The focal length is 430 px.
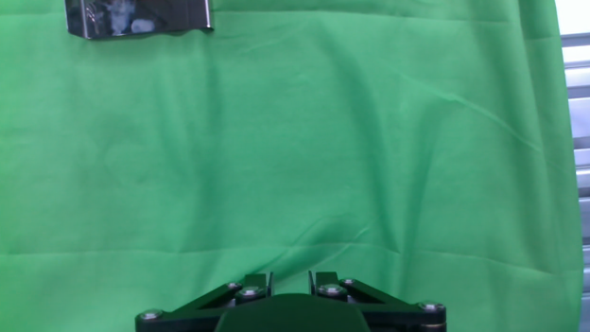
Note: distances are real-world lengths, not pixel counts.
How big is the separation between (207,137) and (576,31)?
293mm

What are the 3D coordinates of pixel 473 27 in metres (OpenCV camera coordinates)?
(0.135, -0.105, 0.323)

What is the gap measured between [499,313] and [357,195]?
0.478ft

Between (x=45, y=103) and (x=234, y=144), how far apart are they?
0.475 ft

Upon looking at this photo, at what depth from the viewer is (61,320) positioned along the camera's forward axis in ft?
1.10

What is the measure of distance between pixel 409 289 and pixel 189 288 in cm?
17.2

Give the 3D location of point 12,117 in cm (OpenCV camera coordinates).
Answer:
(-21.3, -3.6, 32.5)

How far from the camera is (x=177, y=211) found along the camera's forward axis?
0.33 meters

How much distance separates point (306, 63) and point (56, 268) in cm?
24.9

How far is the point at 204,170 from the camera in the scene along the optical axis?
32.9cm

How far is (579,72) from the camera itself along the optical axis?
0.33 metres

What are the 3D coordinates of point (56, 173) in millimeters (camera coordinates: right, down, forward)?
(-182, 6, 328)

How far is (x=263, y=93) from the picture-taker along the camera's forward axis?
32.7 cm

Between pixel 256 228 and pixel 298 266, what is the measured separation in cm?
4.4

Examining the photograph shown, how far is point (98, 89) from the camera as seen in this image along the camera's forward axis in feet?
1.06

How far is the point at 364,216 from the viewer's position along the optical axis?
333mm

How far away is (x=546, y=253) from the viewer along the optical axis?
332mm

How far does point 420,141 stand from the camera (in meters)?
0.33
